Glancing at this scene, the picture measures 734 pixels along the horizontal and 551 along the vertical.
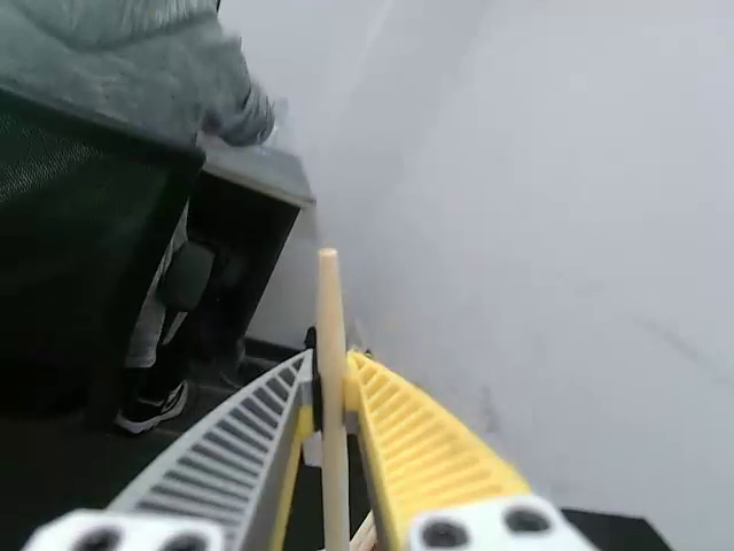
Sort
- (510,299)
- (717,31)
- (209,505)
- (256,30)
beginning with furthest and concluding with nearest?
(256,30), (510,299), (717,31), (209,505)

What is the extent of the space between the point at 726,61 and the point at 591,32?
0.234 m

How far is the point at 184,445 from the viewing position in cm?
9.3

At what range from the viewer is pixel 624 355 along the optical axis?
2.299 feet

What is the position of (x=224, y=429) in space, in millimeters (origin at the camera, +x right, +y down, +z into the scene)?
(-25, 30, 99)

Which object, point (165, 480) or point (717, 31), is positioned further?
point (717, 31)

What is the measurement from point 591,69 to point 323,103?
34.10 inches

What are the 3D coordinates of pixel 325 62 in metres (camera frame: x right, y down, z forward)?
(-0.083, -0.579, 1.472)

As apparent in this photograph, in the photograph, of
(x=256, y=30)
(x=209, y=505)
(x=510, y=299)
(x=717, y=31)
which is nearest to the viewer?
(x=209, y=505)

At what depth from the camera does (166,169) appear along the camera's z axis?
60.7 cm

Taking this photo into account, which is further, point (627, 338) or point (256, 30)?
point (256, 30)

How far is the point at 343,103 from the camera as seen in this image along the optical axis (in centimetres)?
151.7

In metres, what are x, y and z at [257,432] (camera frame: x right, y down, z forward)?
(-0.018, 0.031, 0.099)

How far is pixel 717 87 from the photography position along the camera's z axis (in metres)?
0.620

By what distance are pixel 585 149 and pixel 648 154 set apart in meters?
0.106

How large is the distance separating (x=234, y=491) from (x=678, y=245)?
0.707 m

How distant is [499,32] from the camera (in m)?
0.996

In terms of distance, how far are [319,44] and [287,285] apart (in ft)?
2.240

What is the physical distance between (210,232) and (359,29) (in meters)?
0.694

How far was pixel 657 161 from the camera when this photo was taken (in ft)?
2.242

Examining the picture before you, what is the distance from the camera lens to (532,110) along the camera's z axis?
2.941 feet

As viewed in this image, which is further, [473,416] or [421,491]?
[473,416]

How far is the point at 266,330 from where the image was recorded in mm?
1583
